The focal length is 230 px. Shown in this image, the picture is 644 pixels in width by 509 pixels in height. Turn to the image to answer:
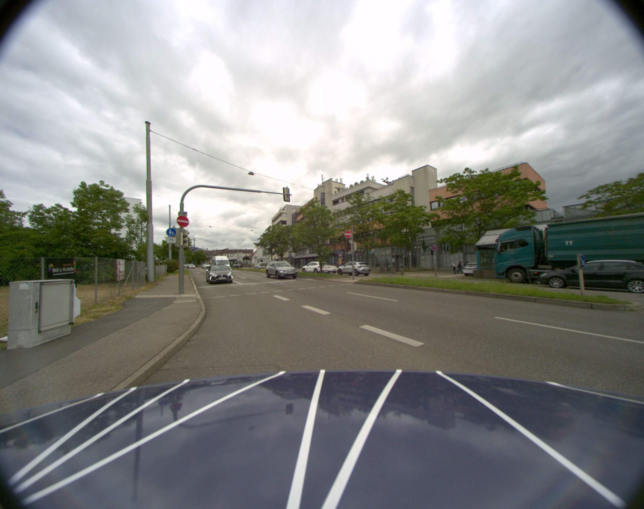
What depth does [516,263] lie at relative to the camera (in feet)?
50.8

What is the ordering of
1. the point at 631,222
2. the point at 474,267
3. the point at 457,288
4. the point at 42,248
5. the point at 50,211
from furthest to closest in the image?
the point at 474,267 > the point at 50,211 > the point at 42,248 > the point at 631,222 > the point at 457,288

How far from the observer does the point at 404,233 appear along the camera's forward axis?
3817 cm

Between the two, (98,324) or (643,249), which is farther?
(643,249)

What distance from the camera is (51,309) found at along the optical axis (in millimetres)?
4287

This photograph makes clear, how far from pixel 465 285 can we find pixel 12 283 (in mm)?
22354

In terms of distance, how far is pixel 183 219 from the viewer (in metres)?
11.2

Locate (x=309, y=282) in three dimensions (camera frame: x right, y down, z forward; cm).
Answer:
(-103, 195, 1706)

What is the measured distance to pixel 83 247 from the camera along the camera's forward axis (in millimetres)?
13139

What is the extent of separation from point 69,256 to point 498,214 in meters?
37.1

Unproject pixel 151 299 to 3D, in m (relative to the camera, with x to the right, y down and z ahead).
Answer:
(-7.55, 1.86, 9.93)

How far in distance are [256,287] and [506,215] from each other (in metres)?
32.9

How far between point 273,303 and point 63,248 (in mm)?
14108

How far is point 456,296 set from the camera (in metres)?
9.30

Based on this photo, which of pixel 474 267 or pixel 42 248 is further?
pixel 474 267

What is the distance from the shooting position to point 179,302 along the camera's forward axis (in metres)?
9.44

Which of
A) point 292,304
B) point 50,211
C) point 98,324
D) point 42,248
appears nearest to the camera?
point 98,324

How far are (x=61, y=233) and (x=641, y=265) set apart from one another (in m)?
29.0

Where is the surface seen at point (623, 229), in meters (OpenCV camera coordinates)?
(15.71, -1.44, 11.84)

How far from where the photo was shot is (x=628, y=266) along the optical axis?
35.2ft

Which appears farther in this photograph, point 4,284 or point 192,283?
point 192,283

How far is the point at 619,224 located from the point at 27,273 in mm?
30926

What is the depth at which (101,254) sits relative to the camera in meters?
13.7
